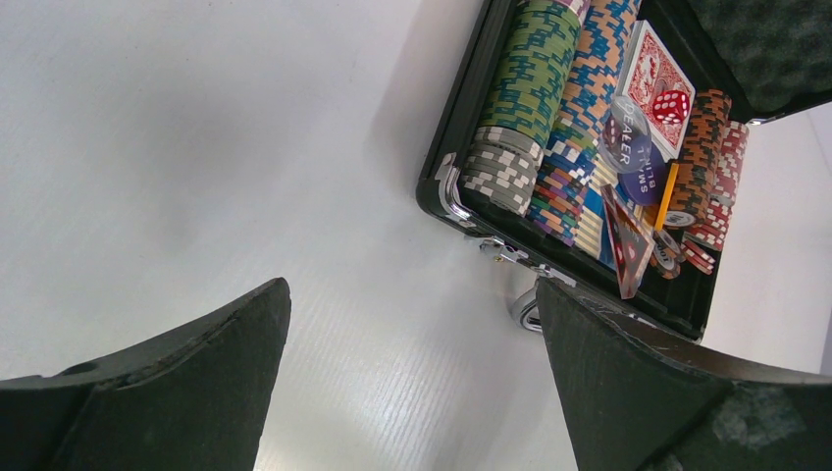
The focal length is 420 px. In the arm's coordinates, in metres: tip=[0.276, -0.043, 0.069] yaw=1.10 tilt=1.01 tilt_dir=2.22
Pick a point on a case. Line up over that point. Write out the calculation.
Case: pixel (714, 31)
Spot straight below the gripper: (339, 272)
Gap right in the image ≈ 0.280 m
Gap up in the image ≈ 0.168 m
Image right, in the arm's axes = (cos(yaw), sin(yaw)) = (cos(1.10), sin(1.10)) = (0.454, 0.891)
Image up, in the arm's axes = (-sin(yaw), cos(yaw)) = (-0.891, 0.454)
Move = gap right · image right + gap up · image up = 0.280 · (0.454, 0.891) + 0.168 · (-0.891, 0.454) = (-0.023, 0.326) m
Goal = tip + move = (0.276, -0.043) + (-0.023, 0.326) = (0.253, 0.283) m
Length of the move = √((-0.023)² + 0.326²) = 0.327 m
Lined up already (within 0.02 m)? 0.327 ≥ 0.02, so no
